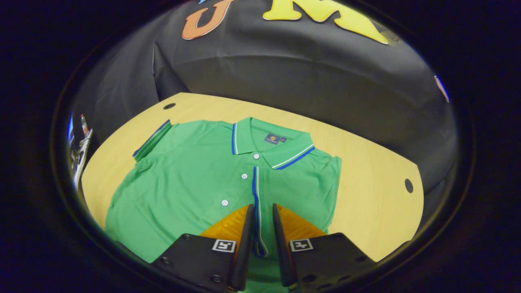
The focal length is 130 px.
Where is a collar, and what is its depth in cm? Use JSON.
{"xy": [288, 151], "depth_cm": 24.4}
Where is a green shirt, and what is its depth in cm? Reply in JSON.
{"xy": [217, 166], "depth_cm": 21.1}
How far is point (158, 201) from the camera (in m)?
0.144
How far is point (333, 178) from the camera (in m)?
0.197
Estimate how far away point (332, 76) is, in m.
0.248
